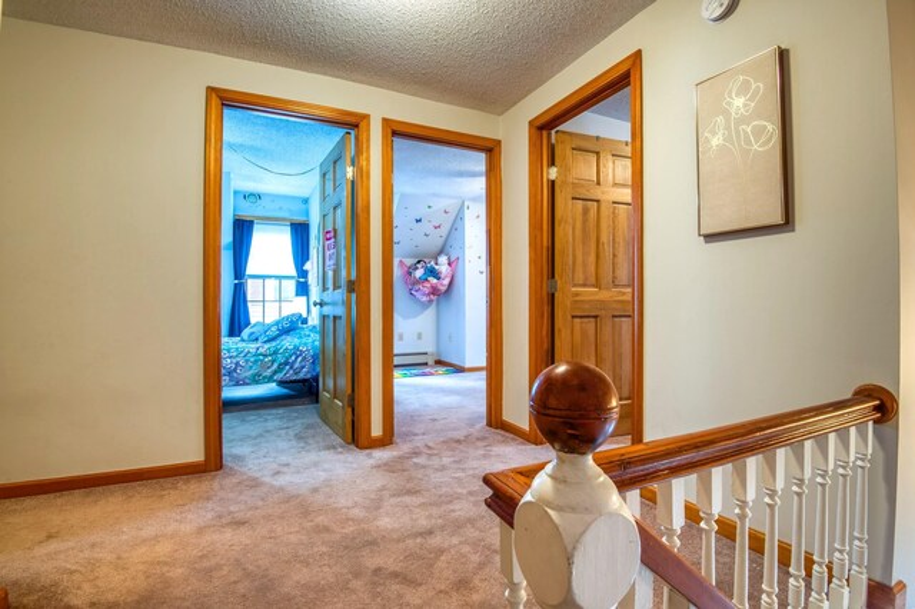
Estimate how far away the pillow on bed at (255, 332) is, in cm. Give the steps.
Edges: (239, 339), (267, 324)
Physical size ≈ 32.1 cm
Size in pixels = √((267 - 239)² + (339 - 324)²) = 32 px
Focal length ≈ 460 px
Distance = focal length · physical size / size in pixels = 460 · 32.1 / 32 = 461.4 cm
